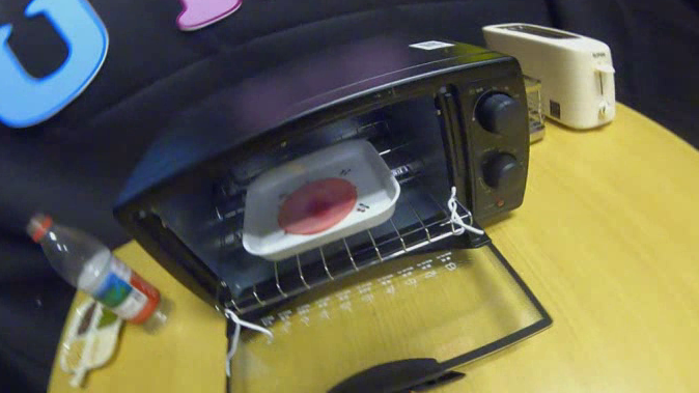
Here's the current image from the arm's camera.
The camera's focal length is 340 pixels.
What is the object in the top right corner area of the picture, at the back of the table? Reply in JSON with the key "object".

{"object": "white toaster"}

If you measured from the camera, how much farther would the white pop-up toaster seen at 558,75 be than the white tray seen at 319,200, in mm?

87 mm

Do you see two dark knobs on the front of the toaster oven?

Yes, there are two dark knobs on its front panel.

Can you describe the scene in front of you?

A black toaster oven stands open on a yellowish wooden table, with a white dish holding something flat, round and red on its rack. A white toaster sits behind it on the right, and a clear plastic bottle with a red cap is on the left. Dark fabric hangs behind the table, with parts of a blue and a pink shape showing at the top.

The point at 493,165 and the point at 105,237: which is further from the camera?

the point at 105,237

